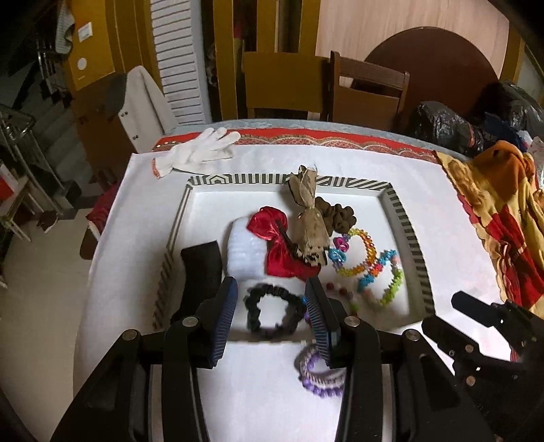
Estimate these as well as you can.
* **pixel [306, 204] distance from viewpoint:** 0.267 metres
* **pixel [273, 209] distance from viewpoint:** 0.266 metres
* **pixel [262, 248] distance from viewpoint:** 0.239 metres
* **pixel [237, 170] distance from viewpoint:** 0.361 metres
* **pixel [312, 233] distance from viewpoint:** 0.240 metres
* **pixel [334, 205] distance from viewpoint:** 0.314 metres
